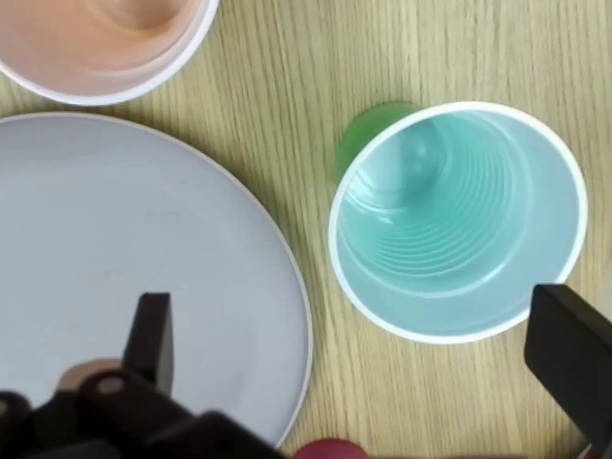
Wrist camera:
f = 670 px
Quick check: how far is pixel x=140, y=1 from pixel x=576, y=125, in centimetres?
Close to 23.0 centimetres.
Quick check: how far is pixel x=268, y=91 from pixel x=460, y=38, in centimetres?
Close to 9.8 centimetres.
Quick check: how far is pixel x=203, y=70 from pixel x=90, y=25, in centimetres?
Close to 6.1 centimetres.
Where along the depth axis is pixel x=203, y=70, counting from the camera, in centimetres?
Somewhere near 34.0 centimetres.
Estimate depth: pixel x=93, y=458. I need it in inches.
Roughly 4.3 inches from the viewpoint.
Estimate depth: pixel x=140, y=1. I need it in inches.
That's 12.8 inches.
